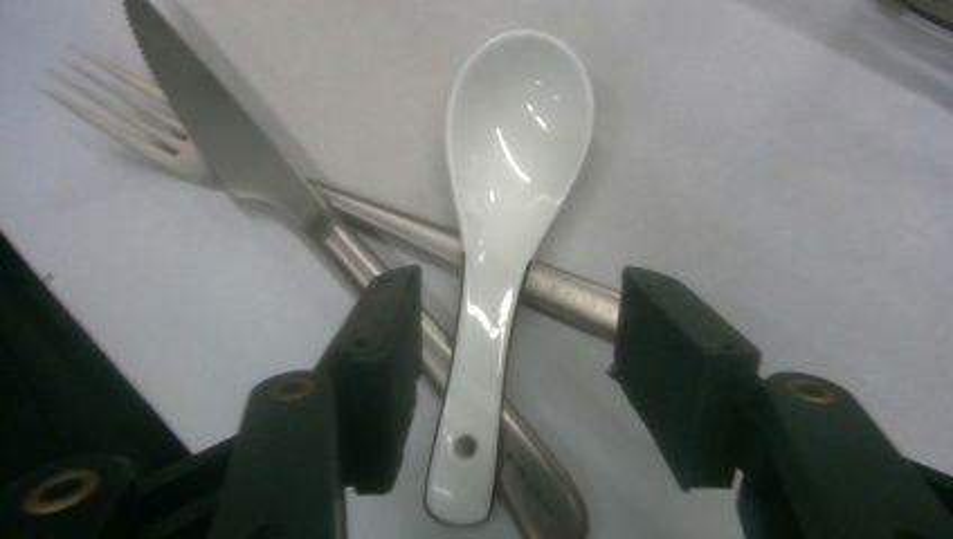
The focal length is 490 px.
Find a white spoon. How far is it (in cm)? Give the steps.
Location: (520, 99)
Opposite edges: (427, 489), (541, 34)
Size in pixels = √((541 - 427)² + (489 - 34)²) = 469 px
True size ≈ 13.7 cm
Depth = focal length × true size / size in pixels = 490 × 13.7 / 469 = 14.3 cm
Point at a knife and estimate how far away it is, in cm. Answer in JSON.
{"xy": [250, 165], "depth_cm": 15.9}
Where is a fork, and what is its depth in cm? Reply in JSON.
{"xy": [126, 97], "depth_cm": 17.6}
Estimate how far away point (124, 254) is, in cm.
15.9
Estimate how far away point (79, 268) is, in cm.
15.9
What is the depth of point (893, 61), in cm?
15.2
